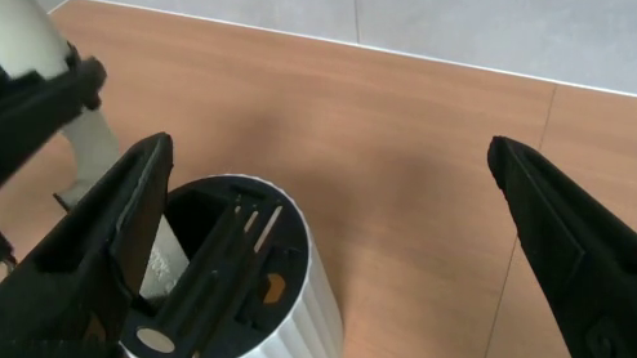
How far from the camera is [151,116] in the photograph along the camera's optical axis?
73.5 centimetres

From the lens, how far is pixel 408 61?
27.63 inches

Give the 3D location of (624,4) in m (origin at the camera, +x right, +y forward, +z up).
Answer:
(0.355, 0.488, 0.203)

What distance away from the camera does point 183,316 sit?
0.27 meters

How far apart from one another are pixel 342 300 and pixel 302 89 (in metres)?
0.38

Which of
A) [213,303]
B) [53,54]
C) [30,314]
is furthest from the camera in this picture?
[213,303]

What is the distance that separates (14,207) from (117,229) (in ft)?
2.33

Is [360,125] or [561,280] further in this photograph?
[360,125]

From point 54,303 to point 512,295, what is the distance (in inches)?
18.33

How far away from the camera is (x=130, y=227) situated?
0.316ft

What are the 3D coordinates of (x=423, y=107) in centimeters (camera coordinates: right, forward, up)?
(16.0, 64.6, 11.0)

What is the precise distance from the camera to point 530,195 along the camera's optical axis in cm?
10.9

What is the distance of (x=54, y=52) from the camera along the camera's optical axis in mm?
207

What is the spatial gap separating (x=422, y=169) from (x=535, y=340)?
0.24 m

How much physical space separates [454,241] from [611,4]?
0.34 meters

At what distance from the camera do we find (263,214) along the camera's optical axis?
0.32 meters

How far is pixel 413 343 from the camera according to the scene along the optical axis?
0.44m

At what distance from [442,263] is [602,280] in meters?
0.42

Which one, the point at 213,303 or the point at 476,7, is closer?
the point at 213,303

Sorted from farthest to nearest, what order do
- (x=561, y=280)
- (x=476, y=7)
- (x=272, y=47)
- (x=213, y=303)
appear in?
(x=272, y=47)
(x=476, y=7)
(x=213, y=303)
(x=561, y=280)

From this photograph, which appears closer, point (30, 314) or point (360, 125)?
point (30, 314)

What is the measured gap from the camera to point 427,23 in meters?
0.62

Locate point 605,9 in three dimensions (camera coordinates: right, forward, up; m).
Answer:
(0.342, 0.501, 0.203)
